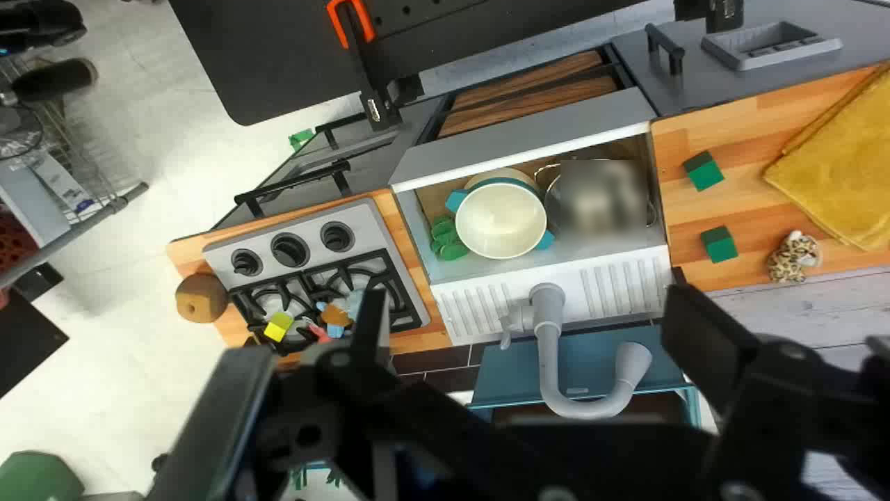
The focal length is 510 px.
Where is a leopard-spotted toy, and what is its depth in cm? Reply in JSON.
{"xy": [793, 258], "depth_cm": 60.6}
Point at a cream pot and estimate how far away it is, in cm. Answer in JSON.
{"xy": [500, 219], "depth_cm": 74.6}
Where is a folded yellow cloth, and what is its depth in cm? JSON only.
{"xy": [845, 160], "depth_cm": 54.3}
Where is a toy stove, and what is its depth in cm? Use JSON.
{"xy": [316, 239], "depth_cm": 71.9}
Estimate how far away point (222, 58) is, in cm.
46.4
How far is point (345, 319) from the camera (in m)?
0.745
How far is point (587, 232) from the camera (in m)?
0.713
